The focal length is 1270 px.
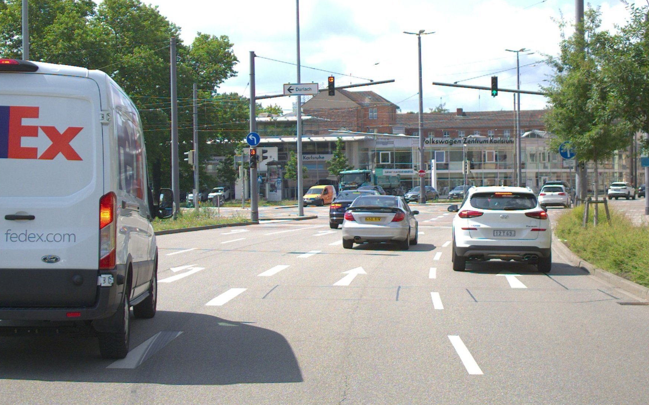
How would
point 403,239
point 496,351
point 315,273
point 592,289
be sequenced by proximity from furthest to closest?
point 403,239 → point 315,273 → point 592,289 → point 496,351

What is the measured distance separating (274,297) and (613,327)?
18.0ft

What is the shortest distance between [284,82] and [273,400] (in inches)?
1788

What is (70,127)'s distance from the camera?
995 cm

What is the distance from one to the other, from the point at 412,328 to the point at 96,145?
5351mm

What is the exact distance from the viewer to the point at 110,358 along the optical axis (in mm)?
10588

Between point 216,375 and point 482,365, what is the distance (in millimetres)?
2428

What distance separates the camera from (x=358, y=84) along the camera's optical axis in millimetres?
53956

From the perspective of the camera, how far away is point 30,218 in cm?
987

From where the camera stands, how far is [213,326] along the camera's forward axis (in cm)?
1428

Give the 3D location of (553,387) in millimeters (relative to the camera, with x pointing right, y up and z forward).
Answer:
(1830, -1467, 10162)

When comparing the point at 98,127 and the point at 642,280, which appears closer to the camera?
the point at 98,127

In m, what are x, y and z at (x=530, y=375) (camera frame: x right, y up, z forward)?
(1.74, -1.45, 10.72)

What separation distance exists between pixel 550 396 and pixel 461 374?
1174 mm

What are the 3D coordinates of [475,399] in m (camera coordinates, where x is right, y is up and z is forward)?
(1.13, -1.46, 9.46)

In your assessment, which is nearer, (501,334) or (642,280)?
(501,334)

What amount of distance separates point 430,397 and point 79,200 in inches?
123

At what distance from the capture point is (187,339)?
12965 millimetres

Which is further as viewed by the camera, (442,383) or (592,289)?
(592,289)

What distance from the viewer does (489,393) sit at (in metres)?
9.71

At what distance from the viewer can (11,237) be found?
9836 mm

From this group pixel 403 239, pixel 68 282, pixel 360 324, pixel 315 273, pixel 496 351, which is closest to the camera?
pixel 68 282

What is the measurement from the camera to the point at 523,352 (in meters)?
12.3
